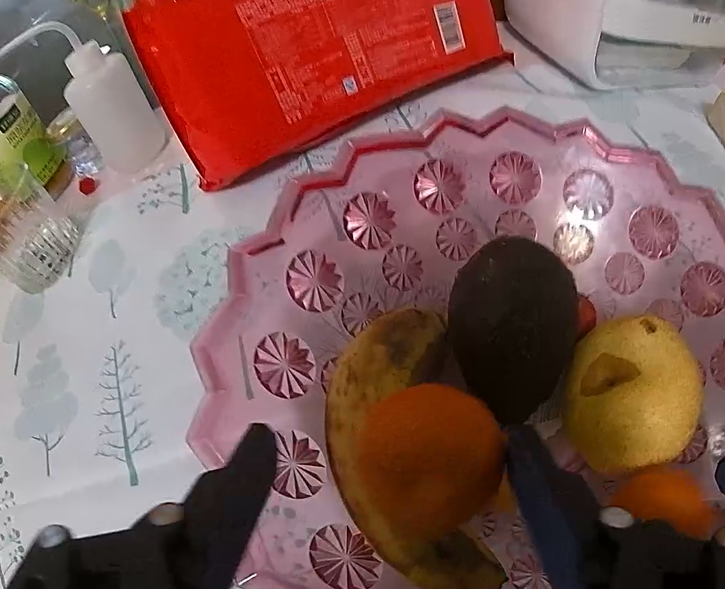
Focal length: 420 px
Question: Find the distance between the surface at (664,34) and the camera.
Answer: Roughly 24.5 centimeters from the viewpoint.

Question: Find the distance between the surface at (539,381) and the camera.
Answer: Roughly 16.1 centimeters from the viewpoint.

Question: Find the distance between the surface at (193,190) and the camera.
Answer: Roughly 31.2 centimeters from the viewpoint.

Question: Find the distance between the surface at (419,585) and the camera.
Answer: Roughly 12.1 centimeters from the viewpoint.

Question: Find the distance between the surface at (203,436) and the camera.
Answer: Roughly 14.1 centimeters from the viewpoint.

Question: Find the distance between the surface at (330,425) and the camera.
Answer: Roughly 15.3 centimeters from the viewpoint.

